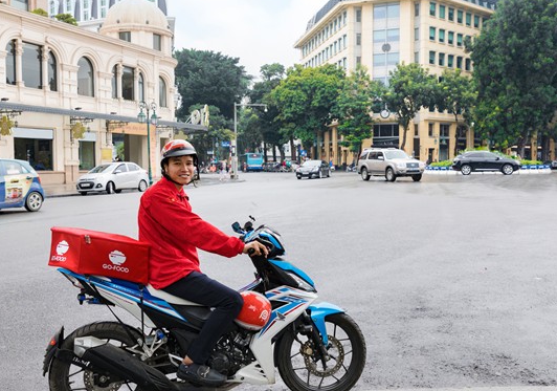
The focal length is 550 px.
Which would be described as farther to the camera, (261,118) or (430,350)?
(261,118)

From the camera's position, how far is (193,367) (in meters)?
3.18

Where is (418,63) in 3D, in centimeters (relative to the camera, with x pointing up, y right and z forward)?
(1581, 1672, 6581)

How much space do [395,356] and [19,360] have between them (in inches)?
113

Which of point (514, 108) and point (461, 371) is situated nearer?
point (461, 371)

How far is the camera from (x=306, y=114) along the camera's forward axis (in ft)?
212

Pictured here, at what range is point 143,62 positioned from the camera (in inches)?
1521

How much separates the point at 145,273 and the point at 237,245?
0.55m

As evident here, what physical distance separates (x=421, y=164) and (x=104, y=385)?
2943cm

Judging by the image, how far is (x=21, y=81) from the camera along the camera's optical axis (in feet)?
95.0

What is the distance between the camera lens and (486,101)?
49260 mm

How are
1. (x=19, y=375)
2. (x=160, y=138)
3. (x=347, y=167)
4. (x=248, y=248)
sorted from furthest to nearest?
(x=347, y=167), (x=160, y=138), (x=19, y=375), (x=248, y=248)

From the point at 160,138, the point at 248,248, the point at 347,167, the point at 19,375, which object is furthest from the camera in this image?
the point at 347,167

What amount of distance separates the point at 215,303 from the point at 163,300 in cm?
30

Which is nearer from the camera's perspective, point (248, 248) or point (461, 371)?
point (248, 248)

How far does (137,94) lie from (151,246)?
37.0m

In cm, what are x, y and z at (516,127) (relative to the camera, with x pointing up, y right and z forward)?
(574, 2003, 4665)

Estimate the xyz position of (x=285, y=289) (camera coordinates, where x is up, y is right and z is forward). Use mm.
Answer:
(-572, 40, 3354)

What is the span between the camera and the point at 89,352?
3.11 m

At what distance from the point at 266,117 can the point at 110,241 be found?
222ft

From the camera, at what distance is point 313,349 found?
11.5 ft

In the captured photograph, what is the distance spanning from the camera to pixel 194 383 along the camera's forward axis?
3182 mm

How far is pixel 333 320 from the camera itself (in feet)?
11.6
